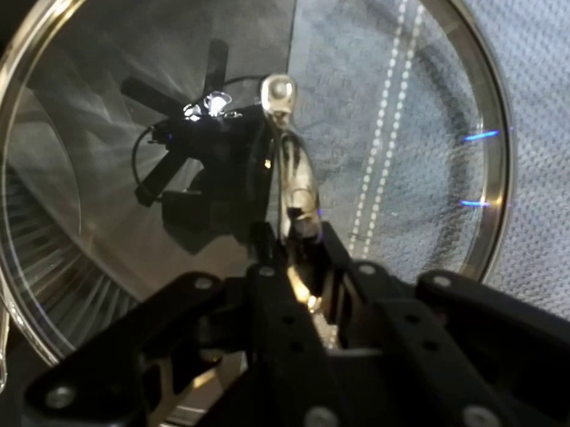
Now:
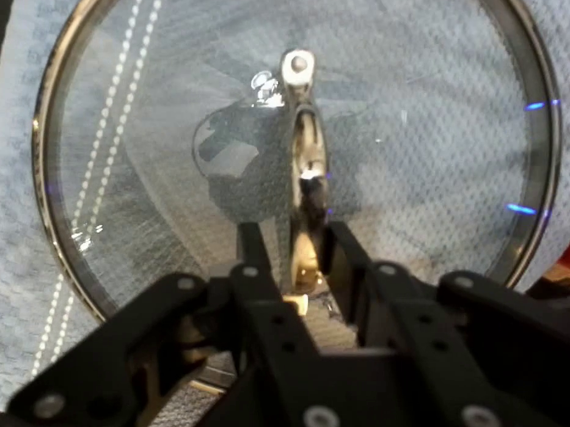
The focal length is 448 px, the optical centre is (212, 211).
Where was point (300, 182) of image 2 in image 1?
moved
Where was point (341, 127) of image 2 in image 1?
out of view
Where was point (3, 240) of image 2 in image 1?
hidden
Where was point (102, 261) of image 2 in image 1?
hidden
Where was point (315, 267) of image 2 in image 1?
moved
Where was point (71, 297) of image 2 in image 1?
hidden
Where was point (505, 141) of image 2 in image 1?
out of view
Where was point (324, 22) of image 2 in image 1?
out of view
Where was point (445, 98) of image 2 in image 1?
out of view
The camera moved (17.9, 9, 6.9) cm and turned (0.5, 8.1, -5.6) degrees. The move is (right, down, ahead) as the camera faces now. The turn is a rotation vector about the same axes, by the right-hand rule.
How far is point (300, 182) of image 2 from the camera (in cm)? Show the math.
Same point in image 1: it moved, so can't triangulate
Depth ≈ 16.5 cm
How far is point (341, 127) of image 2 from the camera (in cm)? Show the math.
Same point in image 1: out of view, so can't triangulate
Depth ≈ 22.2 cm
